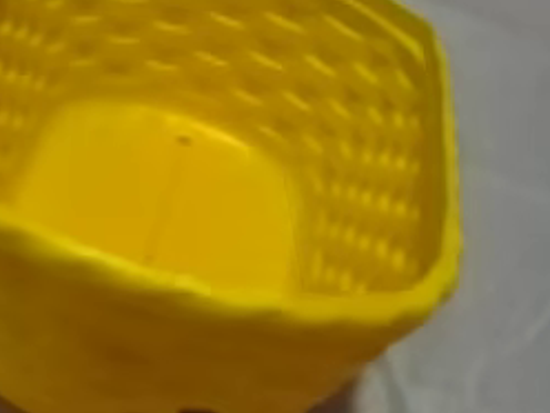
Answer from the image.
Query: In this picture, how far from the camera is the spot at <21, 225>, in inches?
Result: Approx. 8.0 inches
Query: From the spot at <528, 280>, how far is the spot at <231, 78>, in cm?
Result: Approx. 18.2 centimetres
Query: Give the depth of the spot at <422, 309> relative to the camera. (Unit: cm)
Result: Approx. 23.1 centimetres
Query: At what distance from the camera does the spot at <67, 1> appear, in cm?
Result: Approx. 36.1 centimetres
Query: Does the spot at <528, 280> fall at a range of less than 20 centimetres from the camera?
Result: No
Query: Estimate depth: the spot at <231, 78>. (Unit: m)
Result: Approx. 0.410 metres
